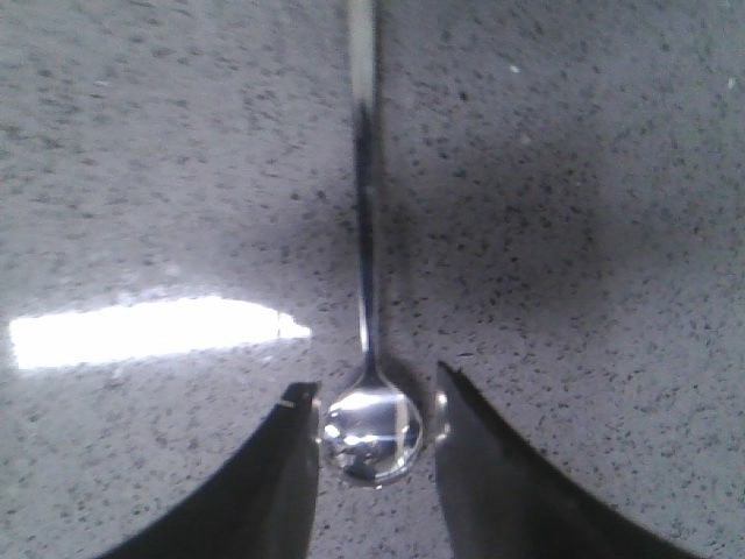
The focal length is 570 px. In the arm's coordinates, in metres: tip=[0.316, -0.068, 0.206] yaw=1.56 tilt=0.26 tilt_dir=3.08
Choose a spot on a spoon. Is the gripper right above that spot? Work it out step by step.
Spoon: pixel (374, 422)
Where the gripper would land: (377, 329)
Gap right in the image ≈ -0.002 m
Gap up in the image ≈ -0.035 m
Image right, in the arm's axes = (cos(yaw), sin(yaw)) = (cos(1.56), sin(1.56)) = (0.011, 1.000)
Image up, in the arm's axes = (-sin(yaw), cos(yaw)) = (-1.000, 0.011)
Move = gap right × image right + gap up × image up = -0.002 × (0.011, 1.000) + (-0.035) × (-1.000, 0.011) = (0.035, -0.002) m
Target = tip + move = (0.316, -0.068) + (0.035, -0.002) = (0.351, -0.070) m
Distance to move = √(0.035² + (-0.002)²) = 0.035 m
Lined up (within 0.02 m)? 0.035 ≥ 0.02, so no
